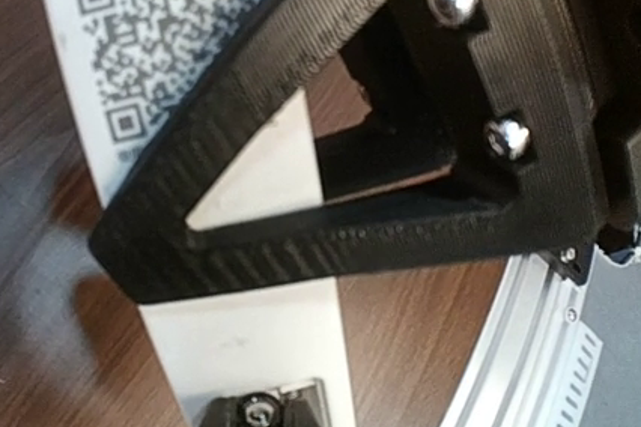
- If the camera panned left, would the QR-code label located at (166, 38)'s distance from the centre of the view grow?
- No
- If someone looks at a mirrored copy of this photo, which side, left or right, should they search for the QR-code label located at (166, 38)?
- Right
